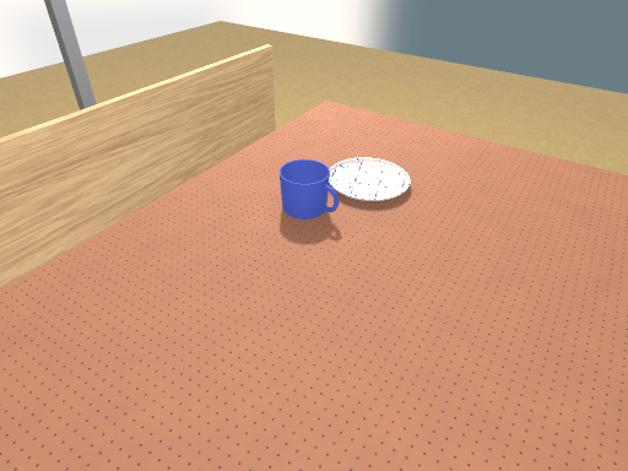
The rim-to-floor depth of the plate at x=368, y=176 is 1.5 cm.
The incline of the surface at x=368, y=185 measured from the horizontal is 0°.
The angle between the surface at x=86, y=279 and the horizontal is 0°.
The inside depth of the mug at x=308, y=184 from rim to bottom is 8.0 cm.
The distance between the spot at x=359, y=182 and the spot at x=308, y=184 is 20.0 cm.
